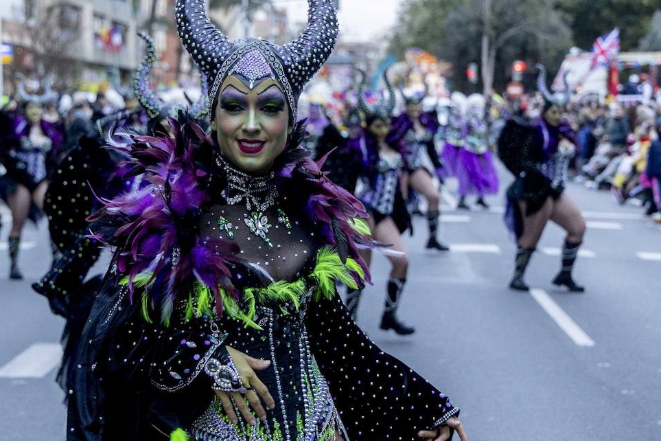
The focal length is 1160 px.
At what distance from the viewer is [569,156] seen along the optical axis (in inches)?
474

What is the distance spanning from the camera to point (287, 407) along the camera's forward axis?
10.1 ft

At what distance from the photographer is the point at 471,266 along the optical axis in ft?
45.6

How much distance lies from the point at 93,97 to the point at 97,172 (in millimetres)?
26213

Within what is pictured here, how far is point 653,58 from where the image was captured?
150 ft

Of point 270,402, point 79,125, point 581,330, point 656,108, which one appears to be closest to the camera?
point 270,402

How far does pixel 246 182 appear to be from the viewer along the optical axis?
10.5 feet

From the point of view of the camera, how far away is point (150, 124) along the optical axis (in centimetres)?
514

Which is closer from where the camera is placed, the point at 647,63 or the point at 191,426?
the point at 191,426

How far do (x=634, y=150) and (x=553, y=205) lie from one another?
41.0 feet

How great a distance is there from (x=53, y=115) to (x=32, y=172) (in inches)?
138

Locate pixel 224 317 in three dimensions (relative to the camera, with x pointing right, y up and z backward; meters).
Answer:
(-0.28, -0.26, -3.07)

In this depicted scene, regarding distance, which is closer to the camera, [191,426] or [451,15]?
[191,426]

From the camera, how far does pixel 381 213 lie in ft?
30.7

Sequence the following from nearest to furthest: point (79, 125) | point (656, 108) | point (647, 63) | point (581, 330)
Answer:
point (79, 125) → point (581, 330) → point (656, 108) → point (647, 63)

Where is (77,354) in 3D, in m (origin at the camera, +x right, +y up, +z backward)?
(-0.70, -0.37, -3.17)

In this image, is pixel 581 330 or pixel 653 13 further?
pixel 653 13

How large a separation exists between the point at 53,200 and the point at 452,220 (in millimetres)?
14399

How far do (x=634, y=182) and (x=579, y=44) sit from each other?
50.6 meters

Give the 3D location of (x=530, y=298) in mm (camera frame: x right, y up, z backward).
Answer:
(1962, -766, -11548)

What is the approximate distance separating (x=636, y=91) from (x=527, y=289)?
1299 inches

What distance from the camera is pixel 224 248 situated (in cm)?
310

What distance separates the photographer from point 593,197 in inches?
970
